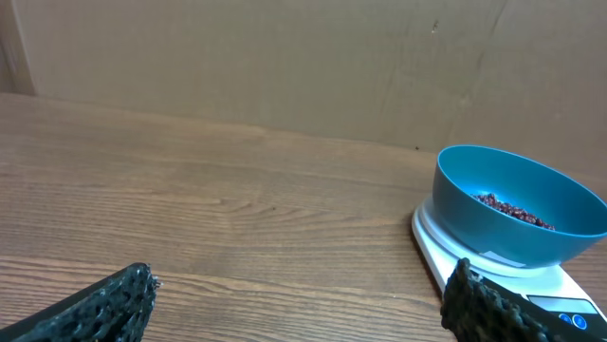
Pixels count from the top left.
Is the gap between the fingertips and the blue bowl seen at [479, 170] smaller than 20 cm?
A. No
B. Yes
A. No
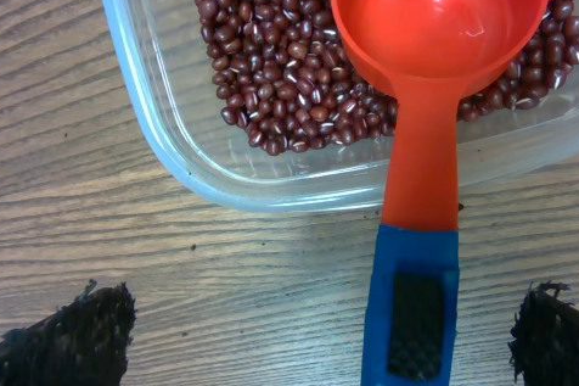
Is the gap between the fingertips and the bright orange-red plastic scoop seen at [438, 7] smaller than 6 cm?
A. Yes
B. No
B. No
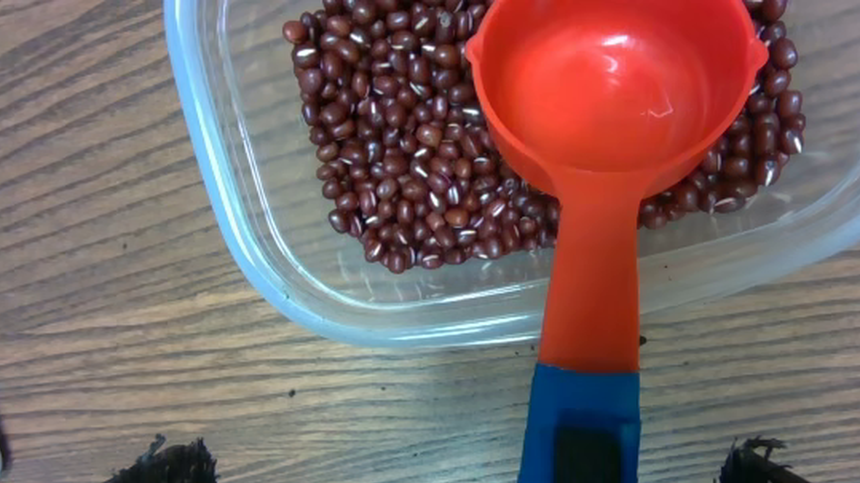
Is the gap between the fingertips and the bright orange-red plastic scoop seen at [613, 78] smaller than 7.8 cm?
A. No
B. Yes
A. No
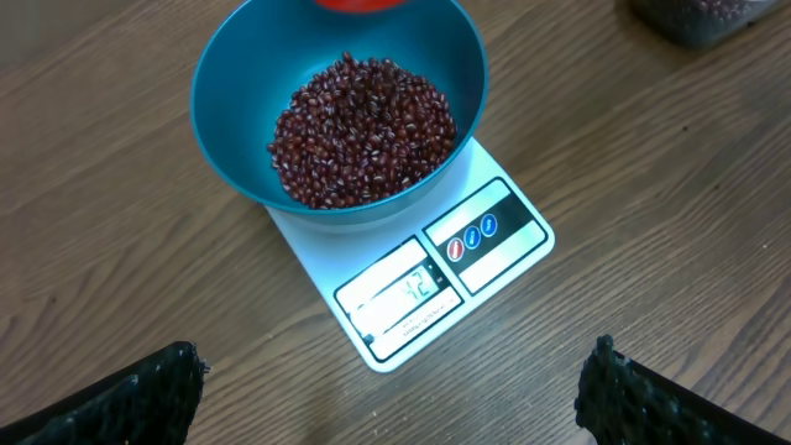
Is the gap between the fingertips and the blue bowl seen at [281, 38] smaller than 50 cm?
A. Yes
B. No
A. Yes
